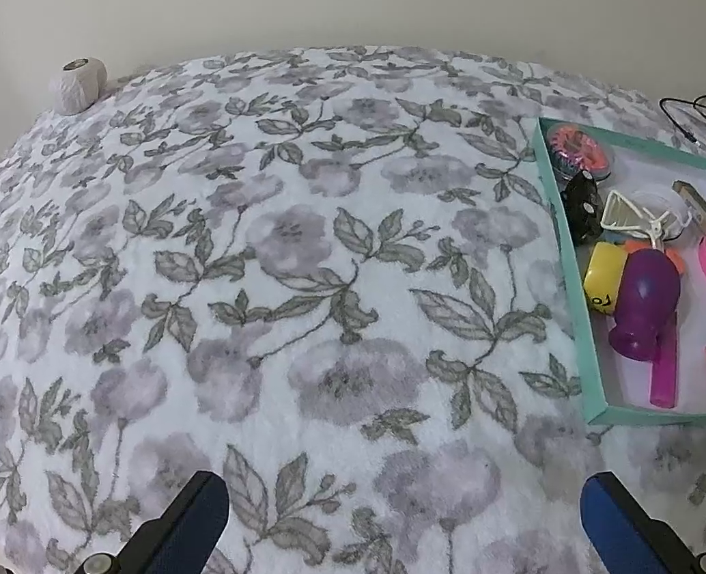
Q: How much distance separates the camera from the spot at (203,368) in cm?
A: 26.5 cm
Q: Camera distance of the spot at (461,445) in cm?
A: 21.8 cm
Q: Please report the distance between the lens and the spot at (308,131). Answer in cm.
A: 41.8 cm
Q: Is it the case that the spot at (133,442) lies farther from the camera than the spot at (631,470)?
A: yes
